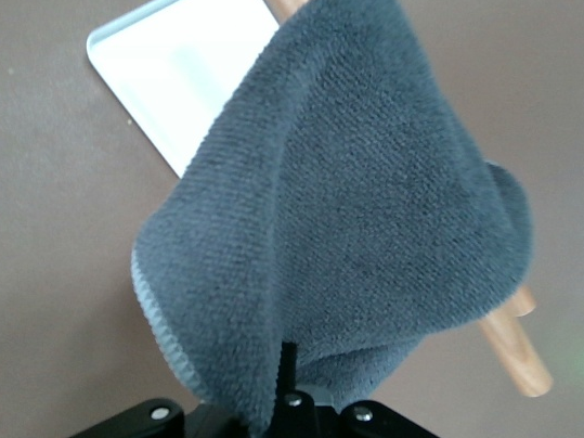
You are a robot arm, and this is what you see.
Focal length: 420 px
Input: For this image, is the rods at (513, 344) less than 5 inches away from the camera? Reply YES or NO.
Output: NO
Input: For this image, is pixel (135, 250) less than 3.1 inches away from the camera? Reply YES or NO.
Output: NO
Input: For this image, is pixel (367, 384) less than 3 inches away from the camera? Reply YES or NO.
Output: NO
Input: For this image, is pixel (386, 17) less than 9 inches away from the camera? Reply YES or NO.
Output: YES
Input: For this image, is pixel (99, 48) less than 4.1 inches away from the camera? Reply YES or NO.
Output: NO
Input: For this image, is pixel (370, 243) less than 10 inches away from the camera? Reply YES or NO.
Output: YES
